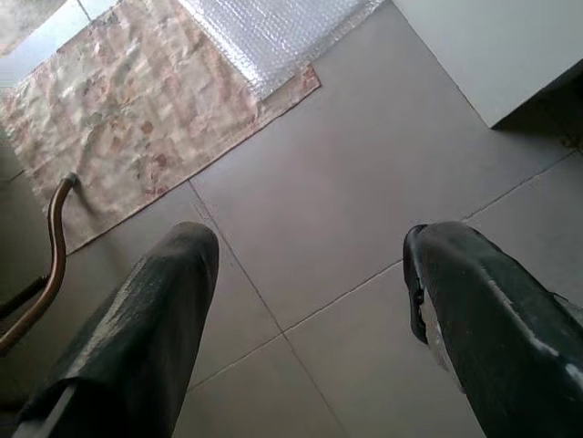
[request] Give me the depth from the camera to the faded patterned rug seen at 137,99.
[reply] 28.3 inches
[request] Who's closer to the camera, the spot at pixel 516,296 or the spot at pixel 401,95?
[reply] the spot at pixel 516,296
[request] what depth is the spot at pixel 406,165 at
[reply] 24.8 inches
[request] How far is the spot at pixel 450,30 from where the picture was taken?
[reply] 20.4 inches
